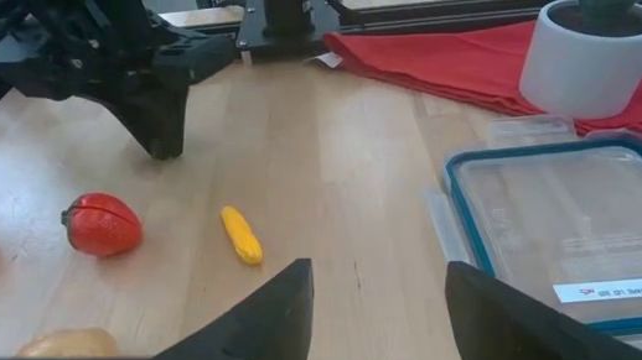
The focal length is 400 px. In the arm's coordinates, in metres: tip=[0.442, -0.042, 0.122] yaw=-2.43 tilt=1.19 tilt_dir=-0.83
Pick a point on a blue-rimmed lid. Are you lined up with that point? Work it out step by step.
Blue-rimmed lid: at (599, 241)
Where the gripper would land if lowered straight down: below the picture
Error right in the picture ~ 0.155 m
Error up in the picture ~ 0.120 m
Picture right, in the arm's axes = (cos(yaw), sin(yaw)) = (cos(-2.43), sin(-2.43)) = (-0.757, -0.653)
Picture up, in the arm's axes = (-sin(yaw), cos(yaw)) = (0.653, -0.757)
Move = error right * picture right + error up * picture up = 0.155 * (-0.757, -0.653) + 0.120 * (0.653, -0.757) = (-0.039, -0.192) m
New position = tip + move = (0.442, -0.042) + (-0.039, -0.192) = (0.403, -0.234) m
Distance to move = sqrt((-0.039)**2 + (-0.192)**2) = 0.196 m
Lined up (within 0.02 m)? 0.196 >= 0.02, so no
